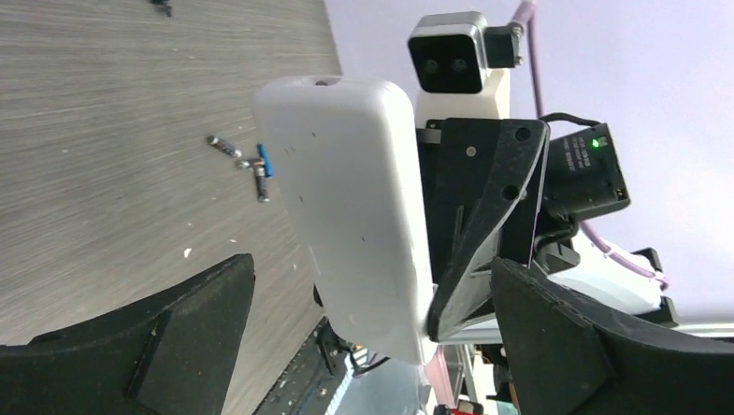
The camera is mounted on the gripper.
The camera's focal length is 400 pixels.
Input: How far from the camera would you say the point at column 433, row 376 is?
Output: 1008 millimetres
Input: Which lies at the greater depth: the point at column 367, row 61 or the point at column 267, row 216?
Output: The point at column 367, row 61
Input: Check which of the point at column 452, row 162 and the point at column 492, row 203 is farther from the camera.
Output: The point at column 452, row 162
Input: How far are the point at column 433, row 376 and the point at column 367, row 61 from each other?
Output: 763 millimetres
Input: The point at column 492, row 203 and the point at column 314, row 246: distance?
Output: 90 millimetres
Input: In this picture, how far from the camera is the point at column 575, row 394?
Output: 83 millimetres
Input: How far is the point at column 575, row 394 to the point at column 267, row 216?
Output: 463 millimetres
